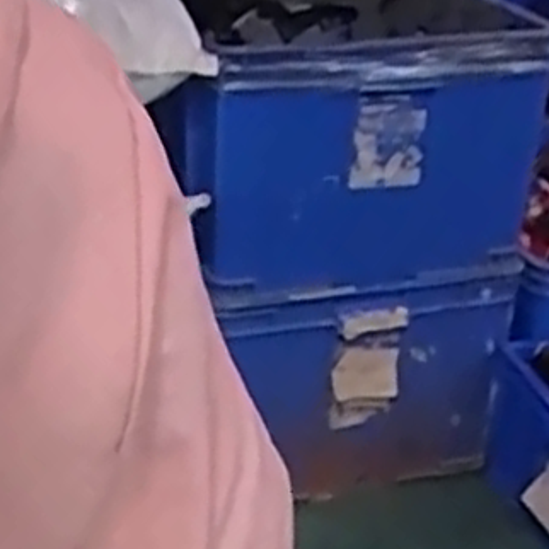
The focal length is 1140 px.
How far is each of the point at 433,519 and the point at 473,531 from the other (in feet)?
0.183

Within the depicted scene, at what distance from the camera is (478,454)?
1.613m

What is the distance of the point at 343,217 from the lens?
1.449 metres

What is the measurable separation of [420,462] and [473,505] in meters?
0.095

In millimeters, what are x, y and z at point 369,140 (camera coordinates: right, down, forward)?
(115, -163, 1404)

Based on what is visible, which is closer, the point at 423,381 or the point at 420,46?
the point at 420,46

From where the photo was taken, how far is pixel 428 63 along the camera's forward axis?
1.336 metres

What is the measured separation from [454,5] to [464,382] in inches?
20.08

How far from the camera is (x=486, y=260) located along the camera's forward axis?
151.7 centimetres

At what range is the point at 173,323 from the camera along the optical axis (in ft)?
0.720

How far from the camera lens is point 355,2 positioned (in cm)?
129.5

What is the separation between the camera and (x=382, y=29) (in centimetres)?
132.3

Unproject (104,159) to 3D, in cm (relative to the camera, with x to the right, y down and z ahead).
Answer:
(-3.2, -2.1, 21.2)

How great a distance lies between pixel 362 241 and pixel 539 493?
0.413 meters

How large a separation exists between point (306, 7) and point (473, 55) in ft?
0.889

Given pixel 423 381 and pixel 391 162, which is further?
pixel 423 381

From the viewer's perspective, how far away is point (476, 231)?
1500mm

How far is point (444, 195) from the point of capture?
1.467 meters

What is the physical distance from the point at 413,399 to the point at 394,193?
1.083ft

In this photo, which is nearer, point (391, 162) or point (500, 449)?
point (391, 162)

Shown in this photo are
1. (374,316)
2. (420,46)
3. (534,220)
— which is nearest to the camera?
(420,46)

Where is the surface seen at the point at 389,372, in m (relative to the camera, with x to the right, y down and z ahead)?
(0.152, 0.130, 1.527)

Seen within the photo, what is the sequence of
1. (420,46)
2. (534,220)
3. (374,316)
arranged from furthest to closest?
(534,220)
(374,316)
(420,46)
